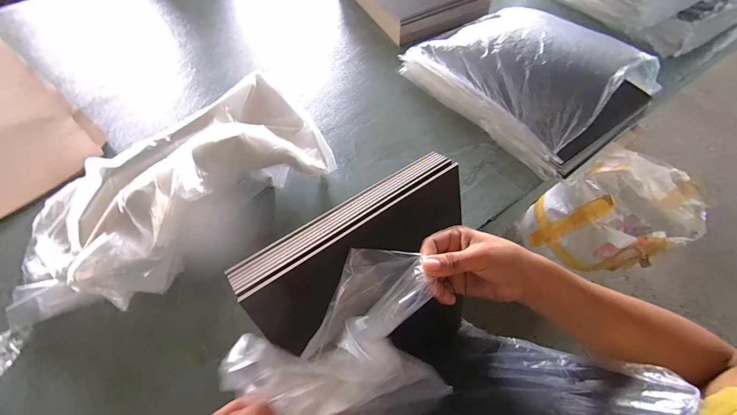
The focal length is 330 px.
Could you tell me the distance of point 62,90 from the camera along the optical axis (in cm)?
71.2

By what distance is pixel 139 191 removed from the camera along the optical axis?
0.405 metres

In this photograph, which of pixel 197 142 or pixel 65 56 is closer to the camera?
pixel 197 142

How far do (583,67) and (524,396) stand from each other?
0.477 meters

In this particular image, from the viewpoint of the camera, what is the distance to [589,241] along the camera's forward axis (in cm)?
99.5

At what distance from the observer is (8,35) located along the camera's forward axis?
867 millimetres

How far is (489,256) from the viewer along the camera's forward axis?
0.289m

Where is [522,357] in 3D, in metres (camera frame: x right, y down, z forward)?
(0.186, 0.182, 0.397)

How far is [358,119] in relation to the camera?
0.638 m

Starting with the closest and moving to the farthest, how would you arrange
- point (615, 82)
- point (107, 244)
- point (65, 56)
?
1. point (107, 244)
2. point (615, 82)
3. point (65, 56)

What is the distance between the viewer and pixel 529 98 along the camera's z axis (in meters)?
0.545

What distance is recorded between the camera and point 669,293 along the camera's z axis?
67.52 inches

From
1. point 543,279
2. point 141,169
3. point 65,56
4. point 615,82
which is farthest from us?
point 65,56

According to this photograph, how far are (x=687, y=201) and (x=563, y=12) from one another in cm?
68.0

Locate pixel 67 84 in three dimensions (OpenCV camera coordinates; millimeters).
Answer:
(-672, -276, 734)

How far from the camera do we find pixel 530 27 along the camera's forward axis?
0.586 m

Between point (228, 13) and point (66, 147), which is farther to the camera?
point (228, 13)

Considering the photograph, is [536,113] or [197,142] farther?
[536,113]

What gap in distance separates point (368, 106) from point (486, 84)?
22.4cm

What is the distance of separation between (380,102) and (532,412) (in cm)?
55.3

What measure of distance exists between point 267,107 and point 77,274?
0.342 meters

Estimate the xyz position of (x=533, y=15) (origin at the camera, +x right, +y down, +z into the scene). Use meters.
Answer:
(0.329, -0.383, 0.656)

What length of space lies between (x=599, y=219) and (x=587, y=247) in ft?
0.453
